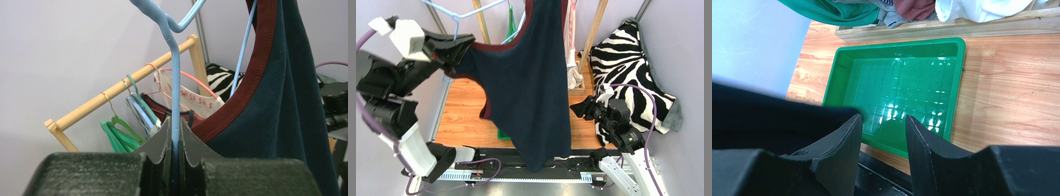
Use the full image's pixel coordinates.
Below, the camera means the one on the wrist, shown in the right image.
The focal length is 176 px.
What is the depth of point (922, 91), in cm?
41.4
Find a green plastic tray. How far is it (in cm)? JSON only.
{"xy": [899, 86], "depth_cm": 45.2}
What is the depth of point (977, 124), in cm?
33.6
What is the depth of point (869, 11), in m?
0.447
